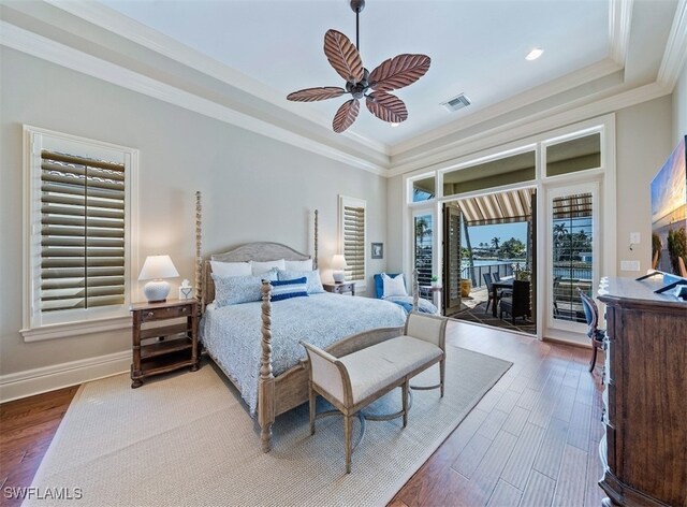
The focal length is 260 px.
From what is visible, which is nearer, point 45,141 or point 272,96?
point 45,141

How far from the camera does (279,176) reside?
4.22 metres

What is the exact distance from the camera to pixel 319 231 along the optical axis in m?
4.75

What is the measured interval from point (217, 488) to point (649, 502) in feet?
7.00

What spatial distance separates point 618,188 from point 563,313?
1815 mm

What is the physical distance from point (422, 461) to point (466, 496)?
0.29m

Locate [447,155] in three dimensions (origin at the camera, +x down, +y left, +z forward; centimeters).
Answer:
(-188, -198, 489)

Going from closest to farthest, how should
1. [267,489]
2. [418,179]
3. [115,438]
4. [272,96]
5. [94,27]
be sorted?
1. [267,489]
2. [115,438]
3. [94,27]
4. [272,96]
5. [418,179]

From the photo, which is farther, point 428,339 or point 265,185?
point 265,185

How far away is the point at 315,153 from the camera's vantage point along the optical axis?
4.71m

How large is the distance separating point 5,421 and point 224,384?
1580 mm

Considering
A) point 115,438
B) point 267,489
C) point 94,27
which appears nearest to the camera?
point 267,489

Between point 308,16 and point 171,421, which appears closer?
point 171,421

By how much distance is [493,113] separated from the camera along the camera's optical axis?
13.2ft

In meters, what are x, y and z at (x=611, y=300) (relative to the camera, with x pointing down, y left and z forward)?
(0.22, -1.29, 1.23)

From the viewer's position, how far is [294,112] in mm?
3844

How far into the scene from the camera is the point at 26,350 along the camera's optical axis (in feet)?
7.91

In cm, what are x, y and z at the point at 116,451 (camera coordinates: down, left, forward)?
(134, 154, 173)

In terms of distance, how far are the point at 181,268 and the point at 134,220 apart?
733mm

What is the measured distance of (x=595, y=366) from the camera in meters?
2.94

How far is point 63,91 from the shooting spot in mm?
2568

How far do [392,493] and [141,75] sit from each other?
448 cm

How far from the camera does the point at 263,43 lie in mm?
2760
